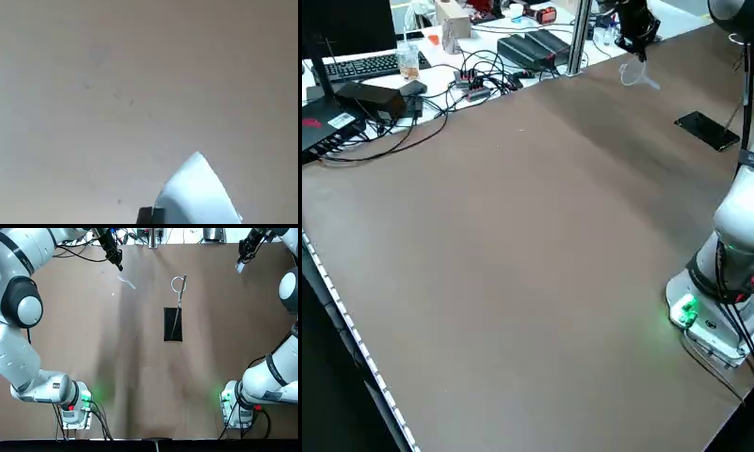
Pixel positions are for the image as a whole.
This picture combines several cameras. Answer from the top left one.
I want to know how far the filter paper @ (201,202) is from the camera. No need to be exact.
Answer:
roughly 7 inches
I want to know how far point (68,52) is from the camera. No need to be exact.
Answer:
roughly 13 inches
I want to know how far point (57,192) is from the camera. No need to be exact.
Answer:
roughly 16 inches
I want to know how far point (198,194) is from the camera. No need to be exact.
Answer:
roughly 7 inches
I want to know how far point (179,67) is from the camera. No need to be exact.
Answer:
roughly 13 inches
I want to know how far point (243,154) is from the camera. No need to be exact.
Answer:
roughly 14 inches
